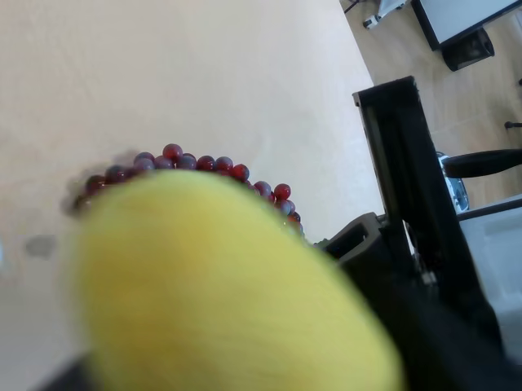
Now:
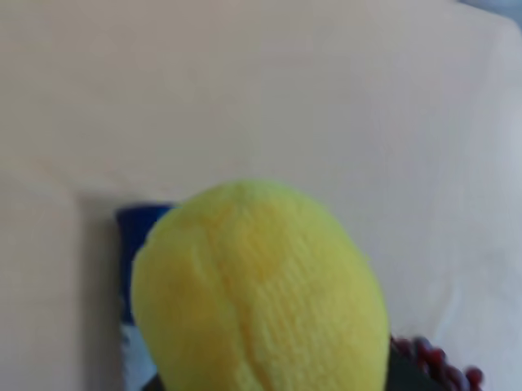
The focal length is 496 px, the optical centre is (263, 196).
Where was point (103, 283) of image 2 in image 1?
out of view
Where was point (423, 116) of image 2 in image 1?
out of view
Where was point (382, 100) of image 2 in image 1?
out of view
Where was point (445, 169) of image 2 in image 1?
[233, 30]
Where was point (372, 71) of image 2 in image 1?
out of view
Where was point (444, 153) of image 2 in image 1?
[230, 17]
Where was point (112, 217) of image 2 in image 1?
out of view
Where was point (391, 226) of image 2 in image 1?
[182, 73]
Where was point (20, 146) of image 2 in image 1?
out of view
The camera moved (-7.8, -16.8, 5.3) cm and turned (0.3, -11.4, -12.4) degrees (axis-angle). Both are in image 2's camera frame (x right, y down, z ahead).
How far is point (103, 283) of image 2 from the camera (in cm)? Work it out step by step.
In image 1: out of view, so can't triangulate
Estimated depth ≈ 31.7 cm
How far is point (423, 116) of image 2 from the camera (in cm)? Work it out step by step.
In image 1: out of view, so can't triangulate
Estimated depth ≈ 57.4 cm
